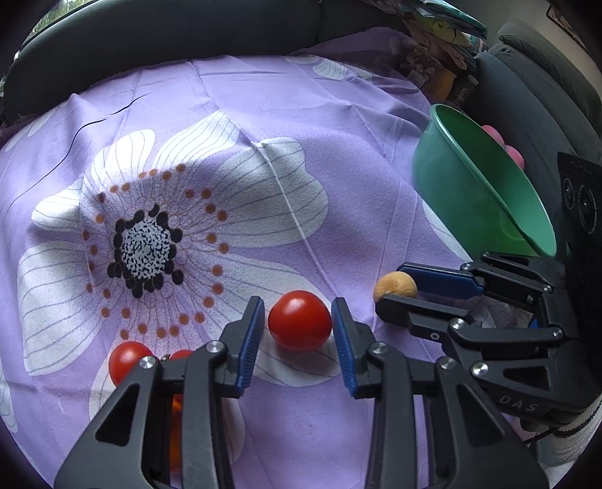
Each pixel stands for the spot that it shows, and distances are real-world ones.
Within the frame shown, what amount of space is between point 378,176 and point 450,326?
116 mm

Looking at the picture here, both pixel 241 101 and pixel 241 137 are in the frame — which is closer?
pixel 241 137

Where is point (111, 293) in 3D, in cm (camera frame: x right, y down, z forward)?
(-10.9, 2.7, 9.6)

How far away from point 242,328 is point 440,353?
0.419 feet

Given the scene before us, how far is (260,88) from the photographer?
238 millimetres

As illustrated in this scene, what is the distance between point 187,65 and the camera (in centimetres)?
24.7

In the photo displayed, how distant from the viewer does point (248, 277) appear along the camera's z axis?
127 millimetres

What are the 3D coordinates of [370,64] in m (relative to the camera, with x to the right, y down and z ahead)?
(0.168, -0.446, 0.419)

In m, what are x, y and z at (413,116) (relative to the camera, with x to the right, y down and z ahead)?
(0.164, -0.191, 0.273)

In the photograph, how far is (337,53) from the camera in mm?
378

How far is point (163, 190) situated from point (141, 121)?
13.1cm

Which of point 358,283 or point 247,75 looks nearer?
point 358,283

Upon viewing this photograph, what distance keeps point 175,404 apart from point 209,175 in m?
0.12

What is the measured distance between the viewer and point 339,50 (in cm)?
37.4

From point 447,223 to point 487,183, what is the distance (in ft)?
0.16

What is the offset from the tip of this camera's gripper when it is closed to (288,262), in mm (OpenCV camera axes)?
(-8, -25, 6)

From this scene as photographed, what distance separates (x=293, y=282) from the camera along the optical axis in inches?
5.28

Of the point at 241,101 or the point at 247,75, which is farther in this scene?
the point at 247,75

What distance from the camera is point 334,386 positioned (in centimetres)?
11.2

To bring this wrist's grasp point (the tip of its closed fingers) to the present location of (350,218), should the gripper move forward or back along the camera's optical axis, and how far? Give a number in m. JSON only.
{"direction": "forward", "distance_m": 0.021}

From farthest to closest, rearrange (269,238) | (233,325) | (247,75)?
(247,75) > (269,238) > (233,325)

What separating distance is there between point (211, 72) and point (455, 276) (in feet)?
1.20

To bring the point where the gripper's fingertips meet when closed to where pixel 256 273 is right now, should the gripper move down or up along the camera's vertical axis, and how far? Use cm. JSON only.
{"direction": "up", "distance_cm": 1.9}

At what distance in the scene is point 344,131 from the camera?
0.22m

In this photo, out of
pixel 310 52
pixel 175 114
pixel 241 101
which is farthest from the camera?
pixel 310 52

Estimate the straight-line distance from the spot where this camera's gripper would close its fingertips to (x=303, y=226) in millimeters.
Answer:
48

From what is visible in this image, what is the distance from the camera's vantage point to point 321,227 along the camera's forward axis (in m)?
0.15
